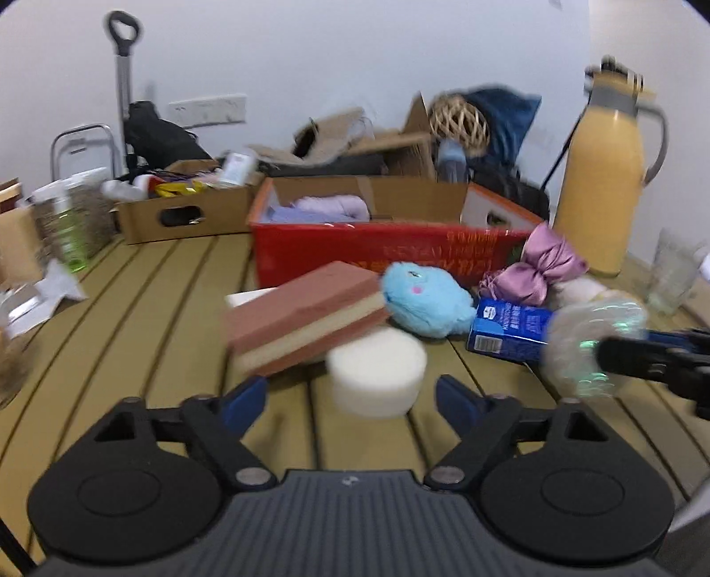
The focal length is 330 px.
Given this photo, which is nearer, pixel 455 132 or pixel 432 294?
pixel 432 294

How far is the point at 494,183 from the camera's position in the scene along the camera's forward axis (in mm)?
595

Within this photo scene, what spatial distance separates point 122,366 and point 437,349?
0.255 meters

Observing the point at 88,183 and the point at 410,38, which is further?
the point at 410,38

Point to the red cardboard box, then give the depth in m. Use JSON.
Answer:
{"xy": [381, 253], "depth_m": 0.309}

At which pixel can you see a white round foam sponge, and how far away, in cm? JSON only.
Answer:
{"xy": [377, 373], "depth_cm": 18.7}

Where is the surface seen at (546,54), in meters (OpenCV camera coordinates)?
(0.773, -0.968, 0.872)

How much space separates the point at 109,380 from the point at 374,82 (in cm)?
105.0

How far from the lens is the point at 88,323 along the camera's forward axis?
256 millimetres

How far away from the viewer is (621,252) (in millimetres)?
392

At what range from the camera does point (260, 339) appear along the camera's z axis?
185mm

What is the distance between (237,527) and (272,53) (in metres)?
1.107

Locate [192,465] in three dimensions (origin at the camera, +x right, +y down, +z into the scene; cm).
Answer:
(-3.4, 3.6, 5.9)

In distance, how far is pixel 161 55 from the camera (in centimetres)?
70.1

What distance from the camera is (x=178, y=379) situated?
0.695 ft

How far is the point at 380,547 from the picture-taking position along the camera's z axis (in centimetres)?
4.0

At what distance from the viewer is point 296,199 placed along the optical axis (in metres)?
0.487

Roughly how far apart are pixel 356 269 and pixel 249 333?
0.085m

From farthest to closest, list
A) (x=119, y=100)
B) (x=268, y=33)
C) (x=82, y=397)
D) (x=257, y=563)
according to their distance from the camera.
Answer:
(x=268, y=33)
(x=119, y=100)
(x=82, y=397)
(x=257, y=563)
